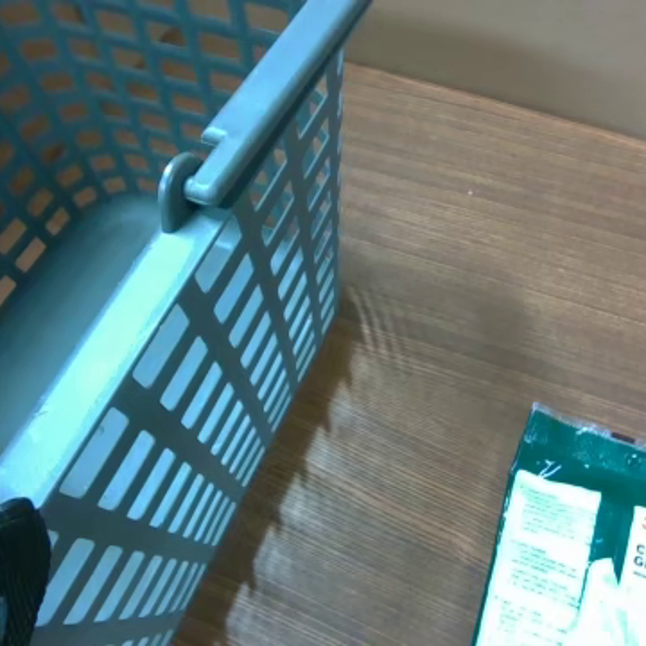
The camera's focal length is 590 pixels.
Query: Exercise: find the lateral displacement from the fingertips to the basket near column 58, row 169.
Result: left 8.5 inches
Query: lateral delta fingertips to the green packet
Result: right 5.9 inches
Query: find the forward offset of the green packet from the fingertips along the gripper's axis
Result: around 8.4 inches
